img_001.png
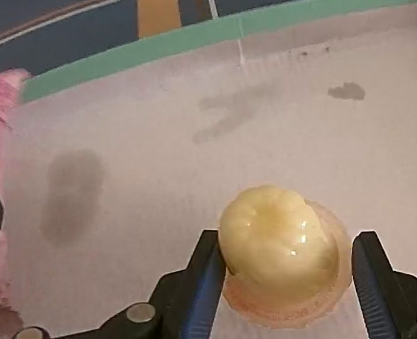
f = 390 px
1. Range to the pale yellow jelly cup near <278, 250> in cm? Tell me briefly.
9.9 cm.
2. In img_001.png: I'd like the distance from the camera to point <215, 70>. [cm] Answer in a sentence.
I'd estimate 18.5 cm.
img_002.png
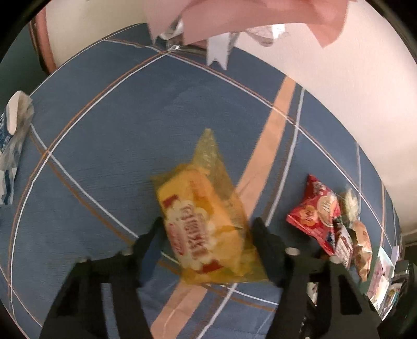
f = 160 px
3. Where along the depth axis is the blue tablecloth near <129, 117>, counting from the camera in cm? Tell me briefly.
14.4 cm.
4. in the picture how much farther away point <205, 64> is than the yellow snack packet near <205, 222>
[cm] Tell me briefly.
Close to 11.9 cm.
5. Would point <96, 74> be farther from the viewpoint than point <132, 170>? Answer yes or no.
Yes
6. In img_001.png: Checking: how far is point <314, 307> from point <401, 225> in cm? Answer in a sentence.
My estimate is 5.7 cm.
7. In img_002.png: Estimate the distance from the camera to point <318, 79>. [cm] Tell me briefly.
Maybe 22.2 cm.
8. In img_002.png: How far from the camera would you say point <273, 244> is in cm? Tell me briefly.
Around 7.8 cm.
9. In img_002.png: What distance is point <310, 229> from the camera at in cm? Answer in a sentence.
That's 11.9 cm.
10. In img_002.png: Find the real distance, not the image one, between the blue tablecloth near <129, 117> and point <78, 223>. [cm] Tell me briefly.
About 11.6 cm, straight-line.
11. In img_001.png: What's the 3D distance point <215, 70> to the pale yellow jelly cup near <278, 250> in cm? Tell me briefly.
About 11.2 cm.
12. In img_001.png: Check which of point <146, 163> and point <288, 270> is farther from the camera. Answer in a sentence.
Point <146, 163> is the farther one.
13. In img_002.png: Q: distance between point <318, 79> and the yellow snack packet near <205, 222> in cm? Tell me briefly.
Just about 35.3 cm.
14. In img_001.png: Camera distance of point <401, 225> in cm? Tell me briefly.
Approximately 14.0 cm.
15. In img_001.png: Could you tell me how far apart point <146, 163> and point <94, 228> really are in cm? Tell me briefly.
Close to 3.8 cm.
